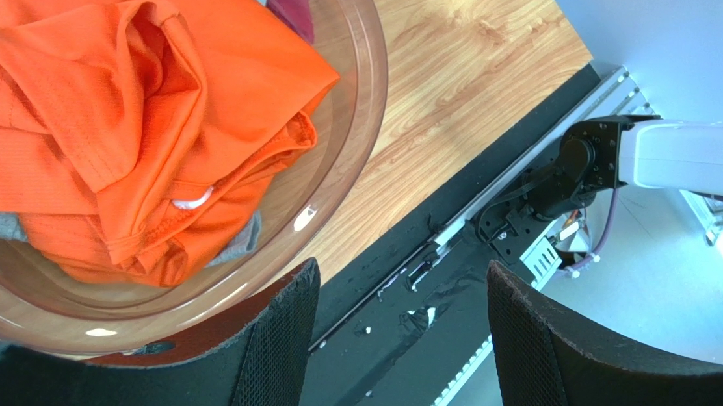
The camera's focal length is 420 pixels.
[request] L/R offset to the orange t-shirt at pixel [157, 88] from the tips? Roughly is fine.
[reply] Left 155 mm.
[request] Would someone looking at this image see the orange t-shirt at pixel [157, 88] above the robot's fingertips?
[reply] Yes.
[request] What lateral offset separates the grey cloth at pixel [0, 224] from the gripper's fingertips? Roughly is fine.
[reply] Left 244 mm.
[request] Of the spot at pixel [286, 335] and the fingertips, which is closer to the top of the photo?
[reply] The fingertips.
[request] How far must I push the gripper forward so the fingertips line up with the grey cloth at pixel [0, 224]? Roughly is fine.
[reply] About 76 mm.
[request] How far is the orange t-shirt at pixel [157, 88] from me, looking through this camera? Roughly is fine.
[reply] About 261 mm.
